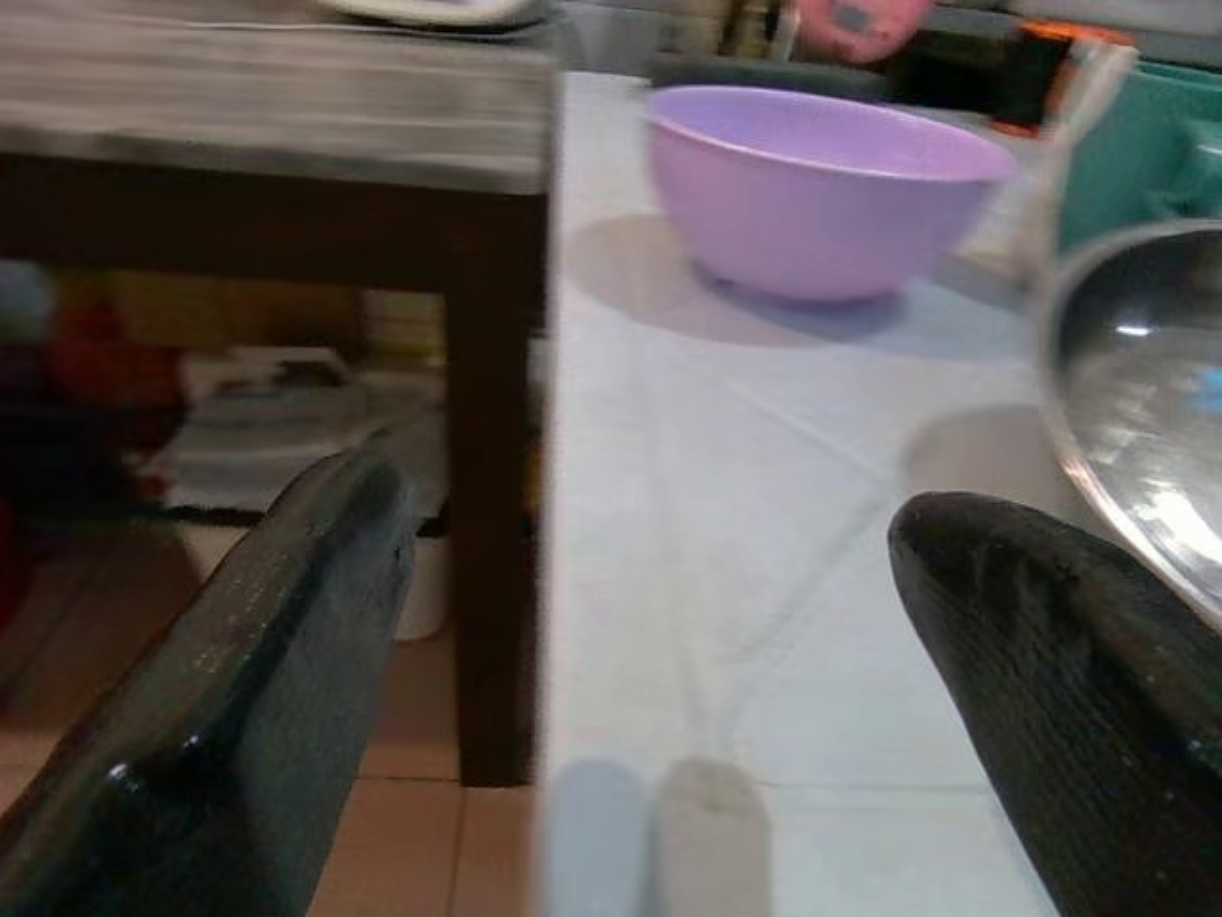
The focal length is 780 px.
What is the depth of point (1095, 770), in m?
0.066
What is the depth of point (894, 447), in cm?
22.5
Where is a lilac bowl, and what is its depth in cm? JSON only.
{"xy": [821, 188], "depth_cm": 24.8}
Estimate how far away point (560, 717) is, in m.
0.145
